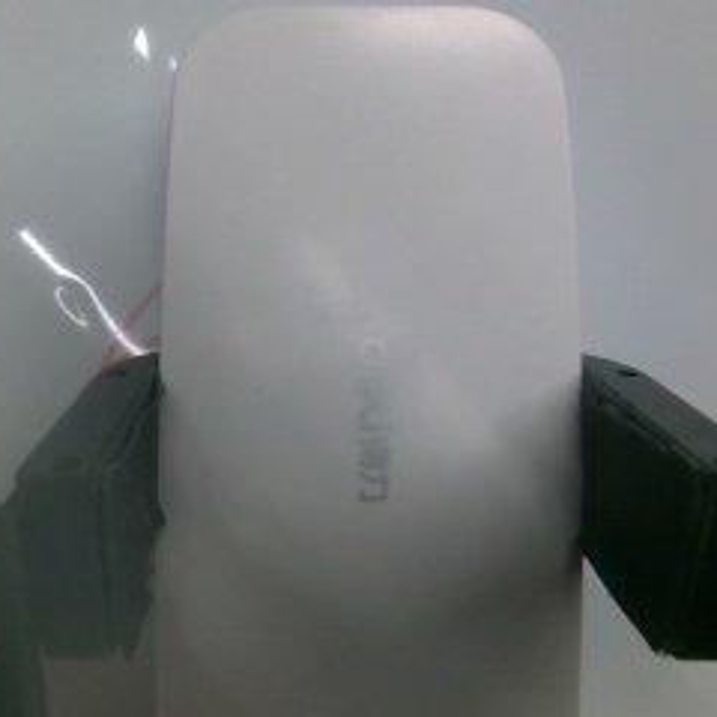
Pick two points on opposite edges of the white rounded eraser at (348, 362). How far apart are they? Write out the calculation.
Physical span ≈ 5.8 cm
Opposite edges: (162, 362), (578, 362)
Span in the image = 578 - 162 = 416 px
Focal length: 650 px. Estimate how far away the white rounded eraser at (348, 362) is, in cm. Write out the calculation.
Distance from the camera = focal length × physical span / span in the image = 650 × 5.8 / 416 = 9.1 cm
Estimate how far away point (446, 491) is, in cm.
8.8
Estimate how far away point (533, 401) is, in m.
0.090
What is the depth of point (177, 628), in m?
0.090
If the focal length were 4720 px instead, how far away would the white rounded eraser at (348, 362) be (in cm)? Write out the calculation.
Distance from the camera = focal length × physical span / span in the image = 4720 × 5.8 / 416 = 65.8 cm
